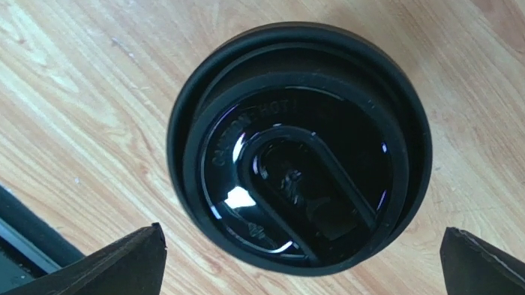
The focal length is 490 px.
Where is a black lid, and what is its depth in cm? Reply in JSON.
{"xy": [300, 145], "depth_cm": 14.4}
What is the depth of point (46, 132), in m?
0.264
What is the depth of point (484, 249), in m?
0.120
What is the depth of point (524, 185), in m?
0.259
